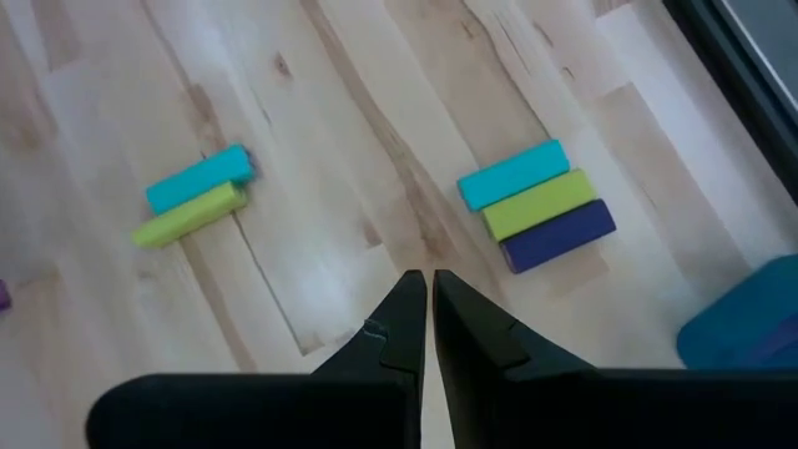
Which side of the image, right or left, is nearer to the dark purple block located at <557, 236>? Right.
Which side of the frame should the arm head for if it wants to touch the yellow-green block located at <566, 192>: left or right? Right.
